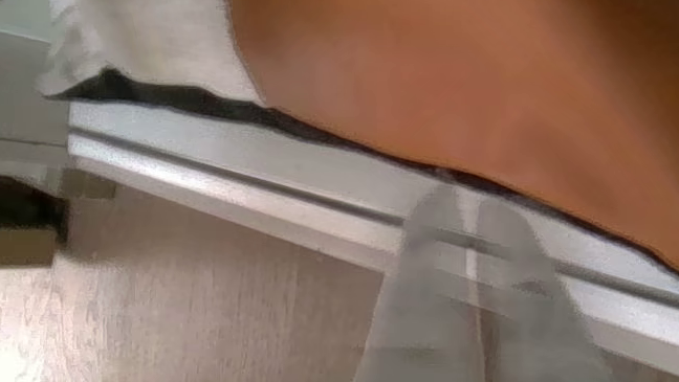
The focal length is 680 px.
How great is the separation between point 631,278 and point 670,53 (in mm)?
173

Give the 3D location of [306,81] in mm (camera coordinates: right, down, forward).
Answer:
(-11, -39, 253)

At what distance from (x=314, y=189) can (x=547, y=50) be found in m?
0.275

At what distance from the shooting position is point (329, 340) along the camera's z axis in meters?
0.497

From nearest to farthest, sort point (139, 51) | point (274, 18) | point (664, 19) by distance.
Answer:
point (664, 19), point (274, 18), point (139, 51)

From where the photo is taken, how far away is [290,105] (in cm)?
27.5

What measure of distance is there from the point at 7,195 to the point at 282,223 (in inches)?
17.91

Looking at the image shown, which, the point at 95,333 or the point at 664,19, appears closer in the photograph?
the point at 664,19

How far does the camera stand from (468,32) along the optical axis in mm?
176

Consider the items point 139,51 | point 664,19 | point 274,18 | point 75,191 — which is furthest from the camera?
point 75,191

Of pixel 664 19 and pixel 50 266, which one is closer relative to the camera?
pixel 664 19

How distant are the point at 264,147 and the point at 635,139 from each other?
322 millimetres

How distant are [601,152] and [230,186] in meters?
0.353

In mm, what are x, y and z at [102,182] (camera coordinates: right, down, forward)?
(-232, -6, 696)

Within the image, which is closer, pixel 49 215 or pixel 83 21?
pixel 83 21

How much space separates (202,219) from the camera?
23.93 inches

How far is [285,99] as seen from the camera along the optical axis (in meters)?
0.275

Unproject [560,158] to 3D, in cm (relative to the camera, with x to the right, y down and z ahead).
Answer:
(5.6, -0.8, 16.9)

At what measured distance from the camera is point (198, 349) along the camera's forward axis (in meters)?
0.607

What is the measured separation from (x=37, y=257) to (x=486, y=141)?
67.8 centimetres

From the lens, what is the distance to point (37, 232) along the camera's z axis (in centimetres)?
75.2

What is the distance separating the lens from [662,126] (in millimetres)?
140

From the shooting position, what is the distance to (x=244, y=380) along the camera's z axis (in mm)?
562
